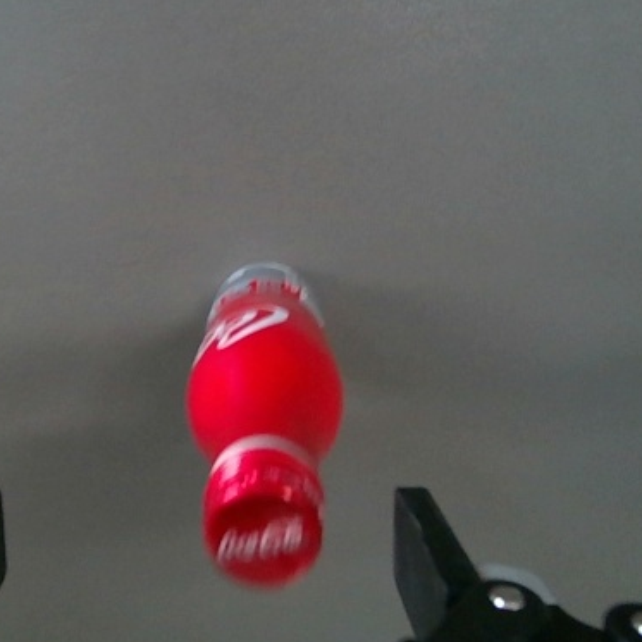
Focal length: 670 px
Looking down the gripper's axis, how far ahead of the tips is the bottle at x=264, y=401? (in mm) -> Approx. 25 millimeters.
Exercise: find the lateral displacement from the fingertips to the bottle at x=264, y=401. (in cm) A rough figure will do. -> Something like 2 centimeters to the right.
